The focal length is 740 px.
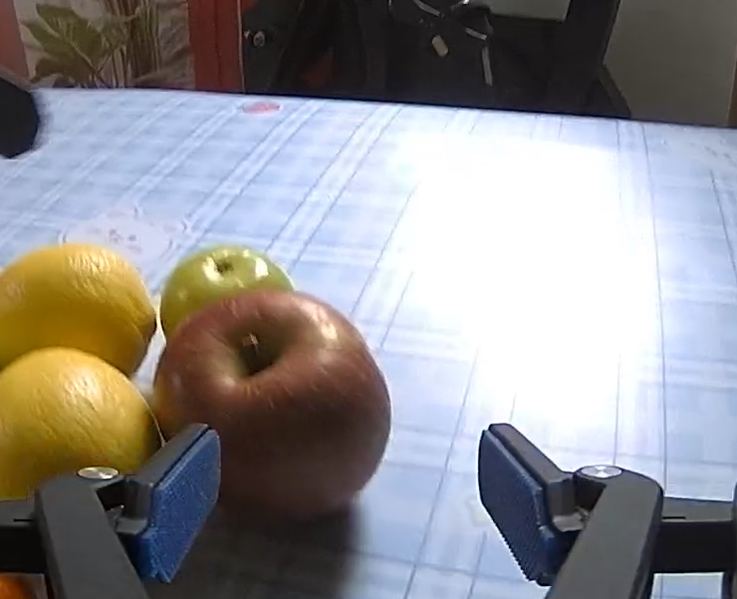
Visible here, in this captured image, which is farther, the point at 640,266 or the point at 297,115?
the point at 297,115

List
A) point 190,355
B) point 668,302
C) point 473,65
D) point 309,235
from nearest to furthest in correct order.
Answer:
point 190,355, point 668,302, point 309,235, point 473,65

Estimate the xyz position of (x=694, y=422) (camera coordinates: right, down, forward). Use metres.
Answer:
(0.097, 0.037, 0.206)

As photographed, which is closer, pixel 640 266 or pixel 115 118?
pixel 640 266

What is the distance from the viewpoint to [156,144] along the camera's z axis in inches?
15.82

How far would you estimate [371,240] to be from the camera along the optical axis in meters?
0.301

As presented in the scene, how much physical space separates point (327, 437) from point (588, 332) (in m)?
0.116

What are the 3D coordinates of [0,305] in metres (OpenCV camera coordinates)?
(-0.115, 0.003, 0.215)

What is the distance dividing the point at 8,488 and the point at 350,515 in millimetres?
87

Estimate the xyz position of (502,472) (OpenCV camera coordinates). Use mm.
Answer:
(21, 28, 116)

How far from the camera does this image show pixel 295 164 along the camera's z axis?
36.5 cm

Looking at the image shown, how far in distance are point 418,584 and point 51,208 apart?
0.889 ft

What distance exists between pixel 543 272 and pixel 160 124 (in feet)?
0.859

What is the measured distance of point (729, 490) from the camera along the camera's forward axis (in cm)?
18.4

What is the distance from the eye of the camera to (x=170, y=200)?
0.345 metres

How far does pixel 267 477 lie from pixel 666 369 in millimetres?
133

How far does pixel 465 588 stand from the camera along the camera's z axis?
0.169 m

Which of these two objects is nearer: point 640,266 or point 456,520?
point 456,520

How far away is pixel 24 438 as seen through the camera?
0.160 metres

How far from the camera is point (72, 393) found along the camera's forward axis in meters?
0.169

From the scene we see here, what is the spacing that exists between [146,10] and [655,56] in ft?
2.588

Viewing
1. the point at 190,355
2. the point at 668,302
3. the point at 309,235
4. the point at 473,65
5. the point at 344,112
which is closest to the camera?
the point at 190,355

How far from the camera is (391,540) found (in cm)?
18.3
